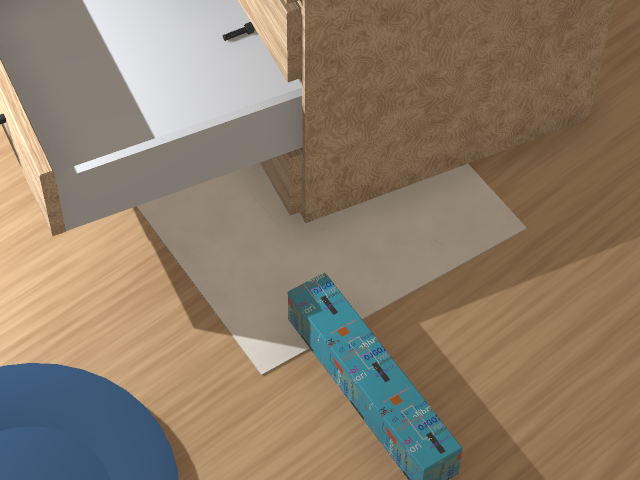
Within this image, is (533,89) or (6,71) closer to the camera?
(6,71)

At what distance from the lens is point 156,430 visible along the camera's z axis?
1.320 meters

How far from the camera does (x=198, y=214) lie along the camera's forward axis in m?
1.469

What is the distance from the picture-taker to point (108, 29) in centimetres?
146.9

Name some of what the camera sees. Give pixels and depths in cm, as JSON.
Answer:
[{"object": "box", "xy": [373, 382], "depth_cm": 131.2}]

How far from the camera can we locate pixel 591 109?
153.3cm

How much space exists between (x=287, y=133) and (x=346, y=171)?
85 mm

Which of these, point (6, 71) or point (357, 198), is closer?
point (6, 71)

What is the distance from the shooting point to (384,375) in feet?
4.318

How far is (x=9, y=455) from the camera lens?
1.319m

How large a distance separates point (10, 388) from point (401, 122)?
1.325 ft

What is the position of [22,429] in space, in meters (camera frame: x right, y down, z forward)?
(-0.245, 0.156, 1.334)

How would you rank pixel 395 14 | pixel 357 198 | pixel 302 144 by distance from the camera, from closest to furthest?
pixel 395 14 < pixel 302 144 < pixel 357 198

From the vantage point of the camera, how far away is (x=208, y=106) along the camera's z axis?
4.643 ft

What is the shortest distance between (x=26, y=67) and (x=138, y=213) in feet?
0.539

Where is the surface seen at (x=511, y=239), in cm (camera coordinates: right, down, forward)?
(17.2, 0.0, 145.6)

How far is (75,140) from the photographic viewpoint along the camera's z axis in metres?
1.392

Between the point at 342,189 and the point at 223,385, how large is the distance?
213mm
